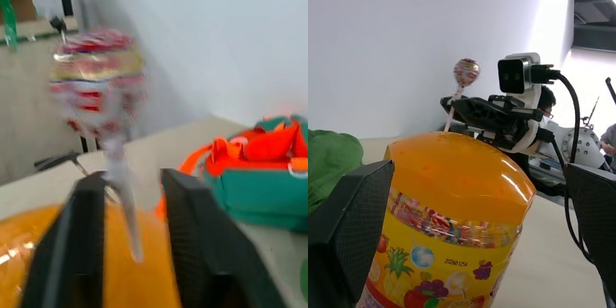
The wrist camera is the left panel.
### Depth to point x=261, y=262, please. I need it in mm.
66 millimetres

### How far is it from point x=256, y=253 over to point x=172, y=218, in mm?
26 millimetres

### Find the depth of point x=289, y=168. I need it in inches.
16.7 inches

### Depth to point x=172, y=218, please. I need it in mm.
87 millimetres

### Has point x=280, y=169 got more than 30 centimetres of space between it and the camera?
Yes

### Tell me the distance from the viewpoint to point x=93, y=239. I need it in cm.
6.5 centimetres

